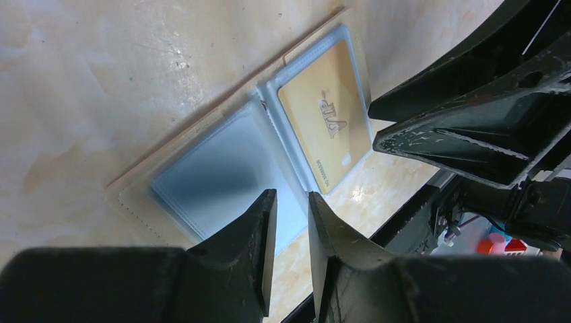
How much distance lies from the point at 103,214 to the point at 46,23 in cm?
6.8

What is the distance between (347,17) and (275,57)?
58mm

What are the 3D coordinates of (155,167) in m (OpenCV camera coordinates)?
(-0.057, 0.003, 0.123)

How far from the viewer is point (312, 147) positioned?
17.7cm

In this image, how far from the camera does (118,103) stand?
10.7cm

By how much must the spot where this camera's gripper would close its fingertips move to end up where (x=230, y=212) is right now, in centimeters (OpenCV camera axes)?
(-3.2, 0.8, 0.7)

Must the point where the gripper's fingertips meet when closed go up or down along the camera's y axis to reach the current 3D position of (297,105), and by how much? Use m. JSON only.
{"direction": "up", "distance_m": 0.050}

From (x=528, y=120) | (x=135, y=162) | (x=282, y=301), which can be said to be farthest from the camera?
(x=282, y=301)

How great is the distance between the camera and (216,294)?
0.051 m

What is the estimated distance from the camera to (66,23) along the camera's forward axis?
0.091 meters

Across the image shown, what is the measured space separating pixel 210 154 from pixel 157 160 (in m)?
0.023

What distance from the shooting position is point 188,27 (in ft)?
0.378

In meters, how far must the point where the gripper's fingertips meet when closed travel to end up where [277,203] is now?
0.029

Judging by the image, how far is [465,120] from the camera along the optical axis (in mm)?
156

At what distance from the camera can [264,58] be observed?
14.4 cm

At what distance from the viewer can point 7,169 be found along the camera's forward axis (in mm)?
91

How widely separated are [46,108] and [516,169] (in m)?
0.217

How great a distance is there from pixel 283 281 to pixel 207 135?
5.18 inches

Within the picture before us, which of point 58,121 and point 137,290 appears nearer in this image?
point 137,290

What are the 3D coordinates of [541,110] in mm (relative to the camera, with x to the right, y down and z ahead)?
(127, -26, 145)

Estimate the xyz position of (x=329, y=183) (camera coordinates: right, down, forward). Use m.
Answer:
(0.027, 0.015, 0.200)

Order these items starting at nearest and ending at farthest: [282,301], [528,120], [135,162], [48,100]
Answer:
[48,100]
[135,162]
[528,120]
[282,301]

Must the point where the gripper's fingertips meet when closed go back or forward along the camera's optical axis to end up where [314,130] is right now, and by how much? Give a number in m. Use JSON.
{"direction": "forward", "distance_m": 0.024}

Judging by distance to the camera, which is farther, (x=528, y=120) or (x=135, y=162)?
(x=528, y=120)

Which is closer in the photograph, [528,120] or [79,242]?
[79,242]

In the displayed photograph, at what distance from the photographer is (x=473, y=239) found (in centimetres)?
64.3

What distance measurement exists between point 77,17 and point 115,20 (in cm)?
1.1
